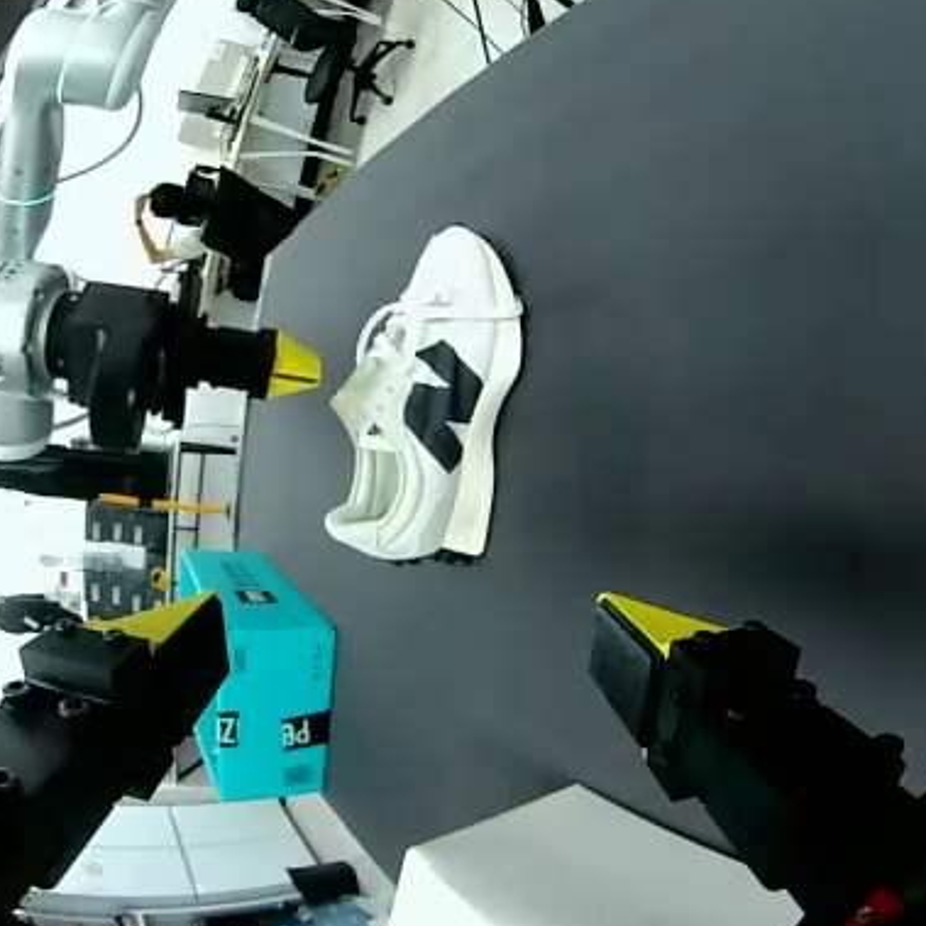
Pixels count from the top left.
The real-world length of the shoe at [441, 357] comes to approximately 275 millimetres.
The shoe at [441, 357] has a width of 118 millimetres.
Between the teal shoebox at [265, 719] and the shoe at [441, 357], the one closer to the camera is the shoe.
distance from the teal shoebox at [265, 719] to the shoe at [441, 357] is roughly 518 millimetres
